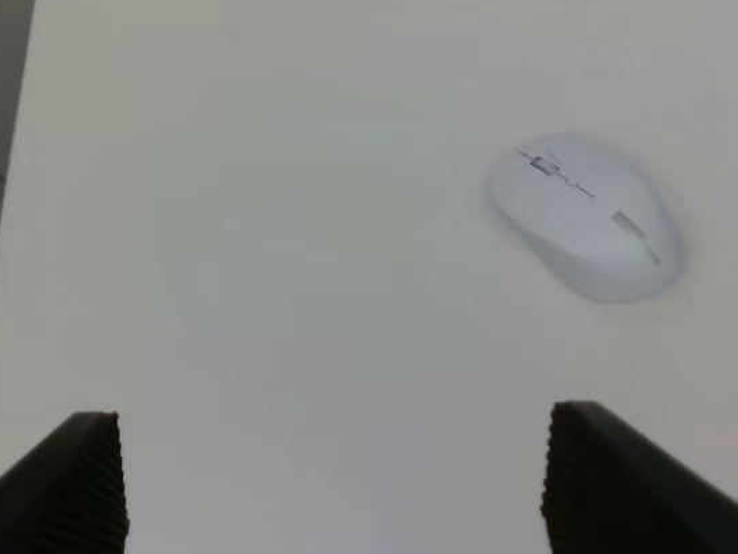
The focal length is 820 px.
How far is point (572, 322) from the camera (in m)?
0.405
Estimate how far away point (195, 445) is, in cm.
41.4
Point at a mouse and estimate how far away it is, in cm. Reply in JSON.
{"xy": [587, 216], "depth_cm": 39.6}
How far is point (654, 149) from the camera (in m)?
0.433
